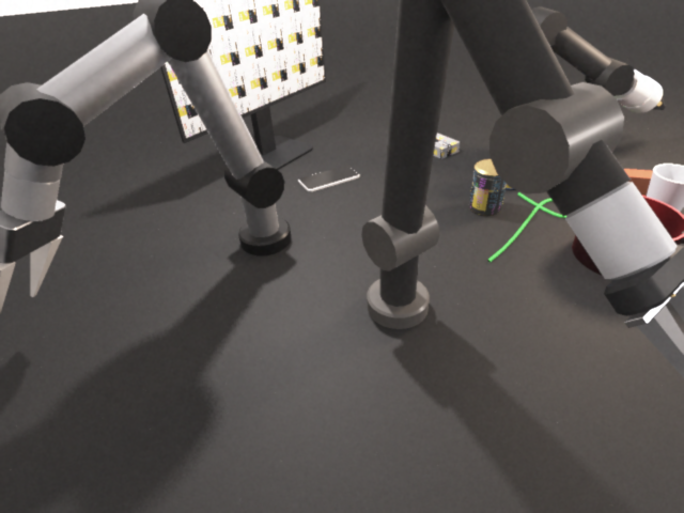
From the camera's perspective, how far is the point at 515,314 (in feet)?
2.494

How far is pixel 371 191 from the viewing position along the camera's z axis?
1.121 m

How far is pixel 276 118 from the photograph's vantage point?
157.2 centimetres

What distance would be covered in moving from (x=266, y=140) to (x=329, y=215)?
40.0 cm

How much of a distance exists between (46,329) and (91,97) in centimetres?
45.1

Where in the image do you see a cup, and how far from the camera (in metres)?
[667, 187], 0.892 metres

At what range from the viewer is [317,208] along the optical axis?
1.069 metres

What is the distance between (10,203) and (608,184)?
28.27 inches

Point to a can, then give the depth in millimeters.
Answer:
[486,189], 962 millimeters

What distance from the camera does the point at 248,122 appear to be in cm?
155.3

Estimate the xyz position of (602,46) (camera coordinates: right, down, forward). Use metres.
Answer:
(1.255, -1.013, 2.100)

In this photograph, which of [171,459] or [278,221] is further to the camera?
[278,221]

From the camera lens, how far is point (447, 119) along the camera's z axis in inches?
58.26

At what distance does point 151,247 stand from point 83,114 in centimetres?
43.5

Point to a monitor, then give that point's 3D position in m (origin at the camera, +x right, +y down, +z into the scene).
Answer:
(259, 66), at (-0.222, -0.507, 1.164)

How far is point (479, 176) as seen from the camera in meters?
0.958

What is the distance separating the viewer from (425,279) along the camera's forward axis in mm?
845

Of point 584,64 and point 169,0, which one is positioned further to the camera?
point 584,64

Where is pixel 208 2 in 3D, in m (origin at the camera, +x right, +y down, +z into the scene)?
(-0.302, -0.577, 0.989)

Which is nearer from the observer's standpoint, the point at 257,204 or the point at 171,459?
the point at 171,459
